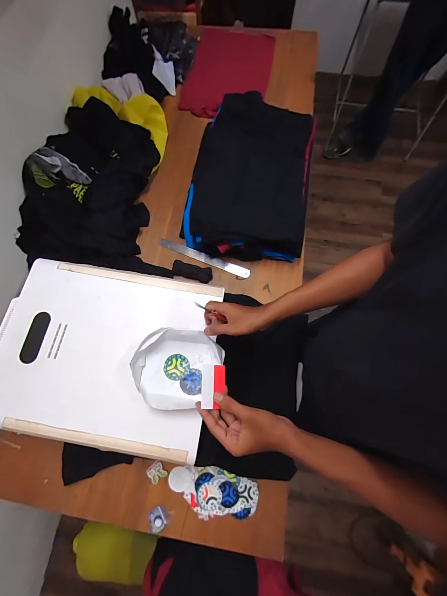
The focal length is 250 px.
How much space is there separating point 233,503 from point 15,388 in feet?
1.897

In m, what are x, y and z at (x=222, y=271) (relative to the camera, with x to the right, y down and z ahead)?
(-0.003, -0.086, 0.818)

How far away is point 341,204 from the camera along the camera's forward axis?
1829mm

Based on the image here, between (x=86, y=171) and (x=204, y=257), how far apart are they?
47.5cm

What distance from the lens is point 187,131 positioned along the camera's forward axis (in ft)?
3.379

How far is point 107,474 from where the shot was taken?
61.9 cm

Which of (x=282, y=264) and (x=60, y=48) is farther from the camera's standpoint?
(x=60, y=48)

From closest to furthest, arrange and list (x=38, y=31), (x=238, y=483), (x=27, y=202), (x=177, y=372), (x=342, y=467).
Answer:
(x=342, y=467) < (x=177, y=372) < (x=238, y=483) < (x=27, y=202) < (x=38, y=31)

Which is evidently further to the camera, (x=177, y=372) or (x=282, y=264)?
(x=282, y=264)

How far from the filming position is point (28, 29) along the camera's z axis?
849 millimetres

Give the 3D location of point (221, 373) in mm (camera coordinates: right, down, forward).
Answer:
(-4, 130, 425)

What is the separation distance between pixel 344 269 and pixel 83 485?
0.800 metres

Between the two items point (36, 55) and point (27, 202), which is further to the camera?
point (36, 55)

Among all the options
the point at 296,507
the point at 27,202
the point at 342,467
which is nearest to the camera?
the point at 342,467

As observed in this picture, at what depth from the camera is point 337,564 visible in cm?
116.4

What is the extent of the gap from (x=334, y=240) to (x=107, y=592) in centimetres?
233.8

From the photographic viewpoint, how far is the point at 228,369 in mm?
722

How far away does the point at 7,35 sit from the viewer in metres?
0.788

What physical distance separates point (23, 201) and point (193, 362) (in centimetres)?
72.7

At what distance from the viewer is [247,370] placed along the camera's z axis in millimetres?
727

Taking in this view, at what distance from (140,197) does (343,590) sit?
197.1 centimetres

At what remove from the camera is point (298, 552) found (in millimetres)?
1181

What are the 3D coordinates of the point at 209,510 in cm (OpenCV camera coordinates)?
(-3.3, 52.1, 59.0)
